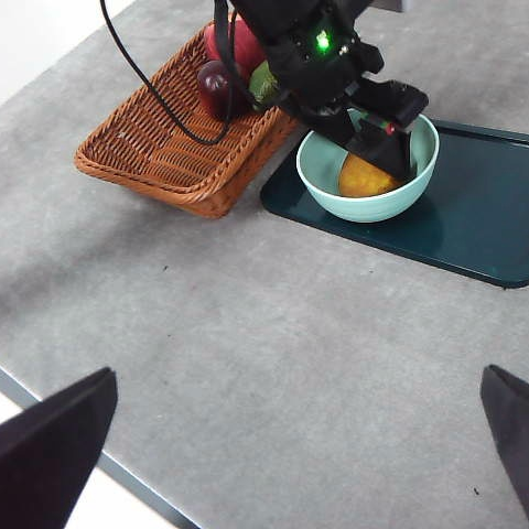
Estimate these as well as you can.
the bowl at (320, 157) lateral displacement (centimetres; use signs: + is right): +2
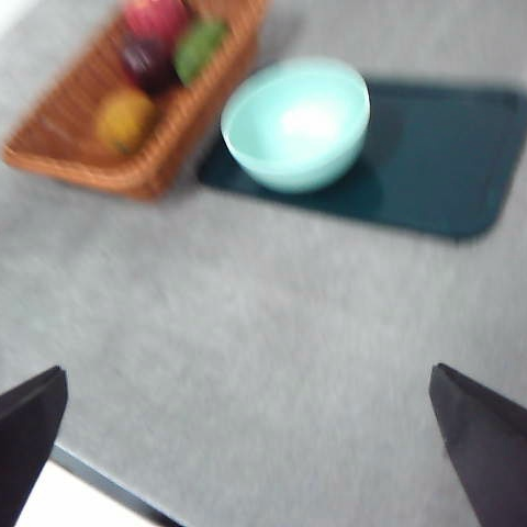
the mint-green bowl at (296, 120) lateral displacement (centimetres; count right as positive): +4
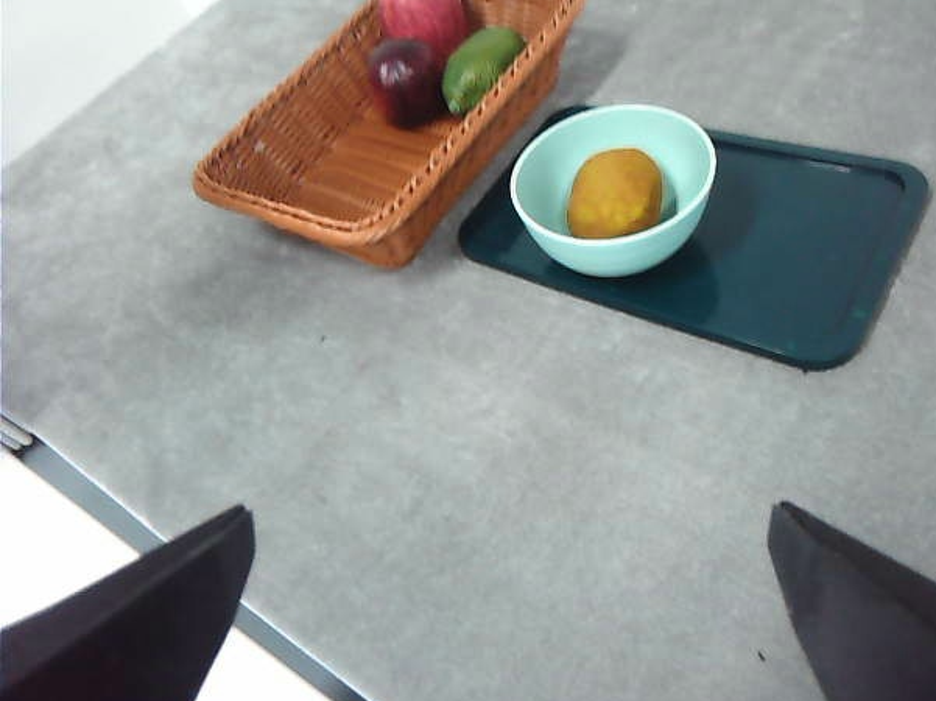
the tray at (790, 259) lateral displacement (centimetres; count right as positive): +16
